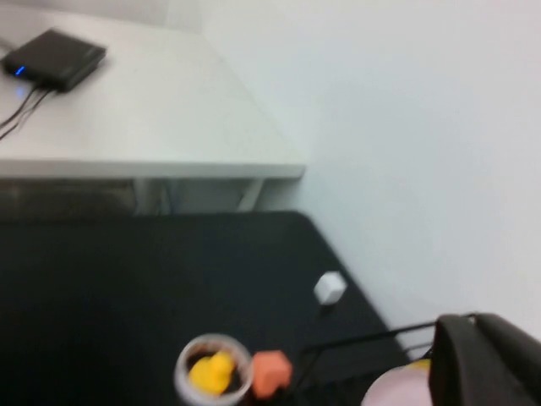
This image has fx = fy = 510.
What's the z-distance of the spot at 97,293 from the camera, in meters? It's roughly 0.664 m from the lens.
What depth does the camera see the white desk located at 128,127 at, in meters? Around 0.921 m.
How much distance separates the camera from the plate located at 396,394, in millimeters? I'd estimate 582 mm.
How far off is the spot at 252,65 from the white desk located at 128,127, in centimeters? I'd say 37.7 cm.
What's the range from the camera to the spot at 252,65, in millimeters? Estimated at 1172 mm.
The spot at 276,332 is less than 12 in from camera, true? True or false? false
